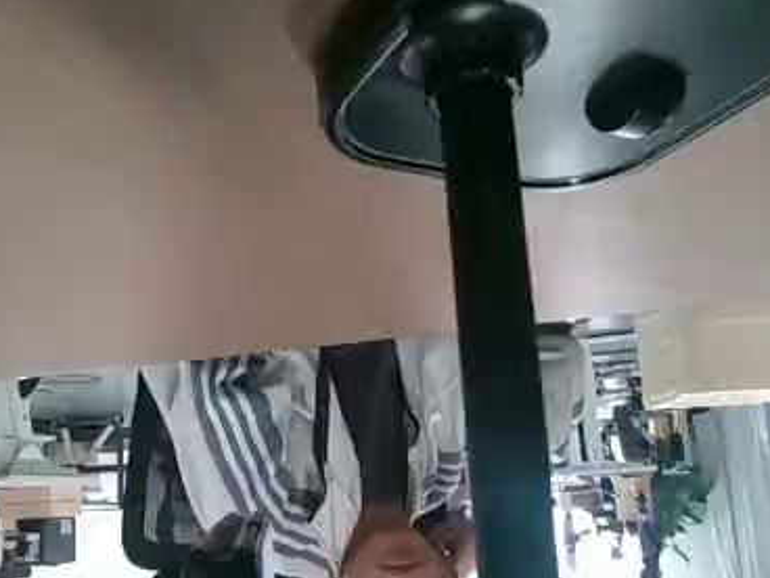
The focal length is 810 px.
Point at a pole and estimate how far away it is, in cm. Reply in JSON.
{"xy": [473, 99], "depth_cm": 20.5}
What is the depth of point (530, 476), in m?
0.19
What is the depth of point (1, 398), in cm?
273.1
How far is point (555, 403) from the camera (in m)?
1.03
